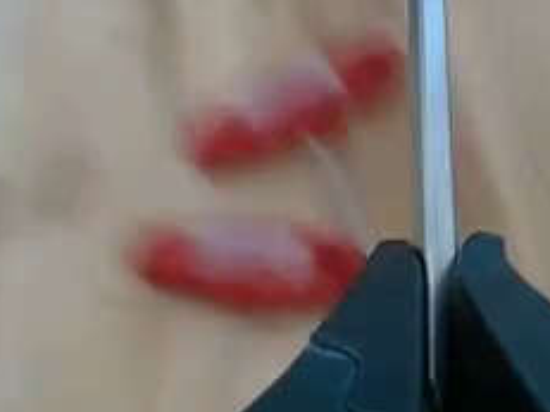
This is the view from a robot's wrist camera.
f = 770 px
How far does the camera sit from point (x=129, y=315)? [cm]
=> I'd say 25.1 centimetres.
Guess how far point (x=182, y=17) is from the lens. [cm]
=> Around 31.3 centimetres.
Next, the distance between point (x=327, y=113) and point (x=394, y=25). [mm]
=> roughly 49 millimetres
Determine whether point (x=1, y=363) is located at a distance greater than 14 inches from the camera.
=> Nope.
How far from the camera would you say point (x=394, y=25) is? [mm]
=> Approximately 274 millimetres.
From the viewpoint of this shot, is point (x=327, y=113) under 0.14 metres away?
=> Nope.
